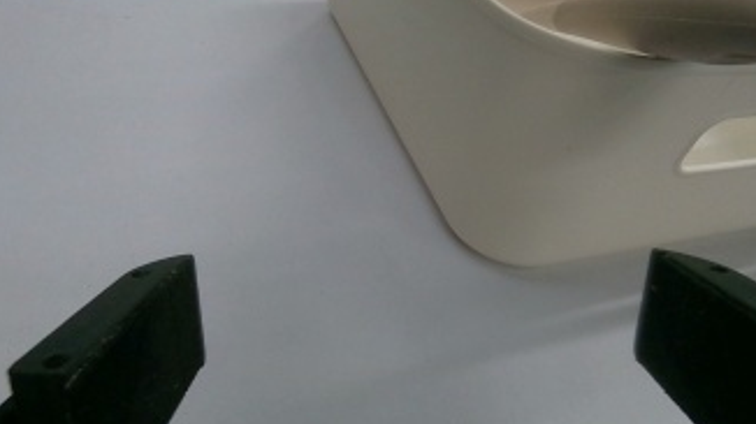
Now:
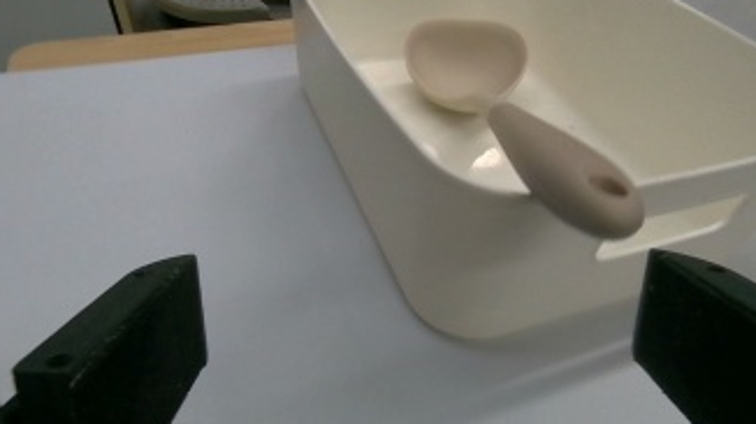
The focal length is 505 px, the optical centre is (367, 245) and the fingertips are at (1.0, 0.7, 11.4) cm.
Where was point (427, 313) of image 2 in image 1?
[472, 239]
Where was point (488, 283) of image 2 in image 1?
[560, 186]
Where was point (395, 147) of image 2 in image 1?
[461, 19]
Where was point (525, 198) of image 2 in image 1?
[635, 59]
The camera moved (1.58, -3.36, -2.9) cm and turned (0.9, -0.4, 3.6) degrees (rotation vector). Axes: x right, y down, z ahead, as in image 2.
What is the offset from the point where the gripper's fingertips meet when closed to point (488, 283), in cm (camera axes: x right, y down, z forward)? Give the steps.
Match in image 1: (560, 186)
Lens distortion: small
Without the rotation = (560, 186) rotated by (-0.9, 0.4, -3.6) degrees = (560, 182)
Parallax in y = 182 - 283 = -101 px
Pixels from centre = 182 - 245 = -63 px
Depth = (focal length * move down - pixels from centre * move ahead) / parallax = (505 * (-3.36) - (-63) * (-2.9)) / (-101) = (-1696.8 - 182.7) / (-101) = -1879.5 / (-101) = 18.6 cm
Right of the camera = (x - centre x) * depth / focal length = (488 - 367) * 18.6 / 505 = 4.5 cm
Down from the camera = (y - centre y) * depth / focal length = (283 - 245) * 18.6 / 505 = 1.4 cm
Offset = (right, down, depth) - fingertips = (4.5, 1.4, 18.6) - (1.0, 0.7, 11.4) = (3.5, 0.7, 7.2) cm
Between the fingers? no
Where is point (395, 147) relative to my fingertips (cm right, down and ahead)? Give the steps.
Match in image 1: (461, 19)
Lens distortion: small
Without the rotation = (461, 19) rotated by (-0.9, 0.4, -3.6) degrees = (450, 23)
Parallax in y = 23 - 147 = -124 px
Pixels from centre = 23 - 245 = -222 px
Depth = (focal length * move down - pixels from centre * move ahead) / parallax = (505 * (-3.36) - (-222) * (-2.9)) / (-124) = (-1696.8 - 643.8) / (-124) = -2340.6 / (-124) = 18.9 cm
Right of the camera = (x - centre x) * depth / focal length = (395 - 367) * 18.9 / 505 = 1.0 cm
Down from the camera = (y - centre y) * depth / focal length = (147 - 245) * 18.9 / 505 = -3.7 cm
Offset = (right, down, depth) - fingertips = (1.0, -3.7, 18.9) - (1.0, 0.7, 11.4) = (0.0, -4.4, 7.5) cm
Between the fingers? no
